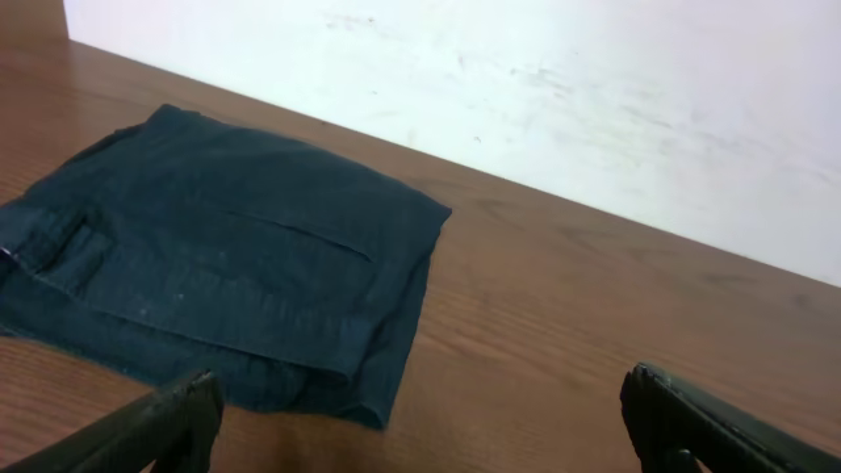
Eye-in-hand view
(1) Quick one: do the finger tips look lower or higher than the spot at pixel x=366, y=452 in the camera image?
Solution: higher
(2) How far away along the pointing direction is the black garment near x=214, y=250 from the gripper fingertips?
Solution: approximately 0.167 meters
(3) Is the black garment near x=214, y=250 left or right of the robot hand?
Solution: left
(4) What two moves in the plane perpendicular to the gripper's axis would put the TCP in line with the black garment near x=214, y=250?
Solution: left 0.132 meters, down 0.054 meters
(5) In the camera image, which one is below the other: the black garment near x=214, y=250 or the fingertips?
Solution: the fingertips
